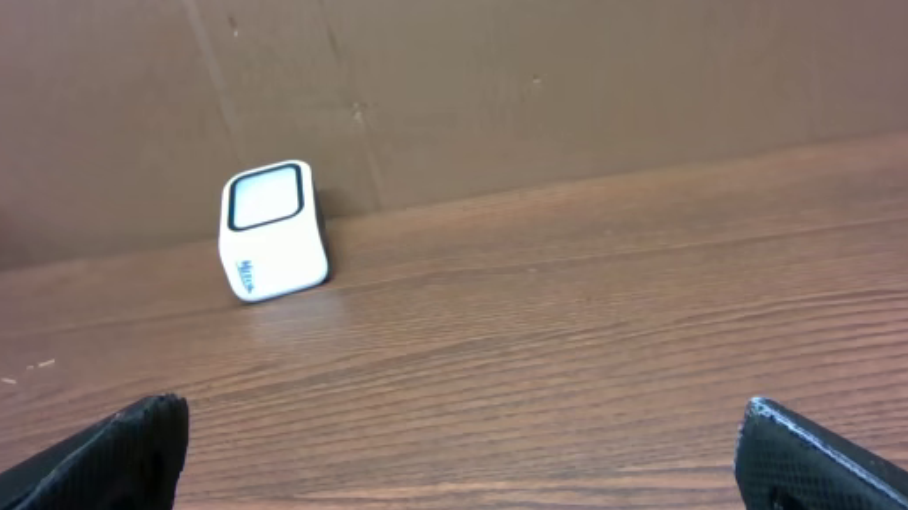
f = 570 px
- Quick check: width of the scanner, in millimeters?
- approximately 94 mm
